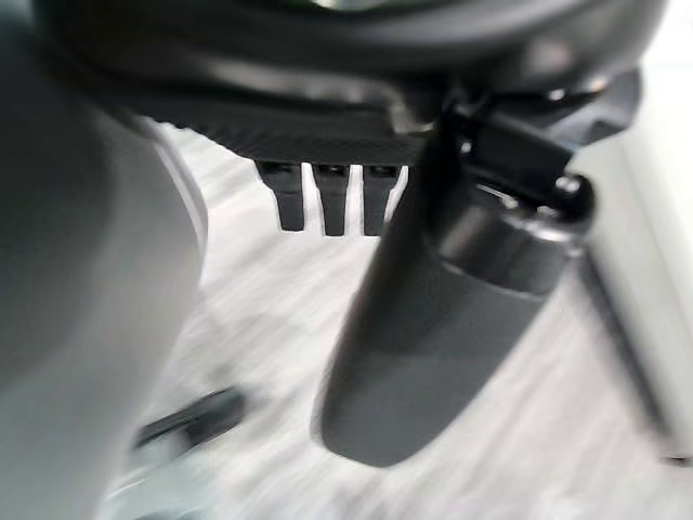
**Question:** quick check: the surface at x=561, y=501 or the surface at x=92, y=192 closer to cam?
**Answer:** surface at x=92, y=192

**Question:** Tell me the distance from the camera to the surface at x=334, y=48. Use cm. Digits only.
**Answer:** 4.6

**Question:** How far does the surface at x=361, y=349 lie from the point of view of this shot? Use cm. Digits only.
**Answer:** 7.2

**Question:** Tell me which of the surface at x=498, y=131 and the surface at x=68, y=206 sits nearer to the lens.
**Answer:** surface at x=498, y=131

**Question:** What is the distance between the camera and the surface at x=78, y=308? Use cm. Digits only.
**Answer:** 11.8

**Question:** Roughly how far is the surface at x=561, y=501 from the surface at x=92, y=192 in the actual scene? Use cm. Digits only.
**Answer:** 113.5

